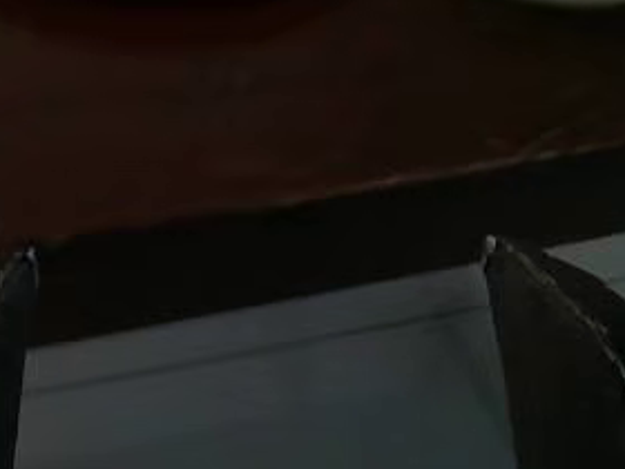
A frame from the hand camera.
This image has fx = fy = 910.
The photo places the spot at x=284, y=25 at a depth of 33.0 cm.
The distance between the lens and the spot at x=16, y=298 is 9.8 cm.
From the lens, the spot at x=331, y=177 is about 27.1 cm away.
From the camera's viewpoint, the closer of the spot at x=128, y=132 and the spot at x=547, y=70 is the spot at x=128, y=132.
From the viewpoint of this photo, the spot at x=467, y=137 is 29.0 cm away.
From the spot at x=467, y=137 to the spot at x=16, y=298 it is 21.1 cm.
